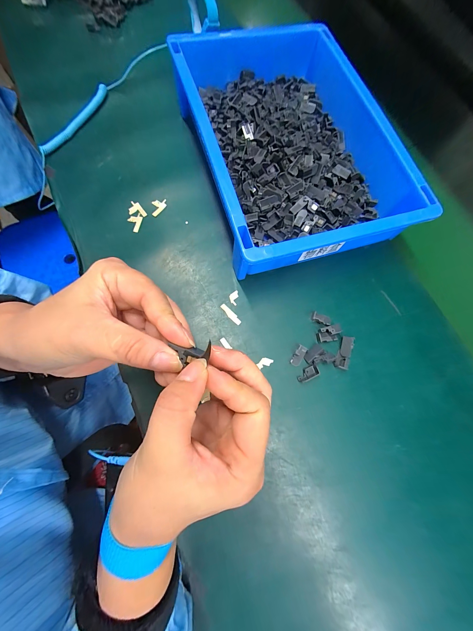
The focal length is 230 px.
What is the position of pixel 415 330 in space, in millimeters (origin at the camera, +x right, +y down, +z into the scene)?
(197, 17, 258)

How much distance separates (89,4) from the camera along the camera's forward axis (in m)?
0.396

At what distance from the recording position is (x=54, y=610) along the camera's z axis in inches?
5.95

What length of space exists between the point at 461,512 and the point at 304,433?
15.7 cm

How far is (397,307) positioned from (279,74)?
353mm

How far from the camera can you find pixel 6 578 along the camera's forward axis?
13.8 cm

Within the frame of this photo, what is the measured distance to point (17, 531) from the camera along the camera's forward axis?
155 mm

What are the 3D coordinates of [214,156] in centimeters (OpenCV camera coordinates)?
(-2.2, -16.1, 23.8)

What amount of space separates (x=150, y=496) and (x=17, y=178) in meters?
0.605

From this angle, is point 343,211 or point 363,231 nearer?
point 363,231

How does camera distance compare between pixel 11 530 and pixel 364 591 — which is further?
pixel 364 591

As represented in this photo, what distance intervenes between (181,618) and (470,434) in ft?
0.964

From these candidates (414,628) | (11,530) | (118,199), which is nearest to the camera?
(11,530)

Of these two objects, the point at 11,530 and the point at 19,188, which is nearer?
the point at 11,530

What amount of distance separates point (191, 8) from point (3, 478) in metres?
0.623

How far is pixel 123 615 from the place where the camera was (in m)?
0.129

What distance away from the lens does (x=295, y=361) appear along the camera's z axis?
246 mm

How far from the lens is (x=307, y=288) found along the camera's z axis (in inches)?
10.68

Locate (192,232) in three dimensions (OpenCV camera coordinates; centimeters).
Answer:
(-5.5, -10.4, 29.3)

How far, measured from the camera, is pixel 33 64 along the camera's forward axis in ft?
1.200

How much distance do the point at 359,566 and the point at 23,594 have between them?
0.248 metres

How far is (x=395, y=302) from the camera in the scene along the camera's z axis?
267 millimetres

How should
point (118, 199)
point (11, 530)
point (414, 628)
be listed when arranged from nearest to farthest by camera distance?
point (11, 530) → point (414, 628) → point (118, 199)
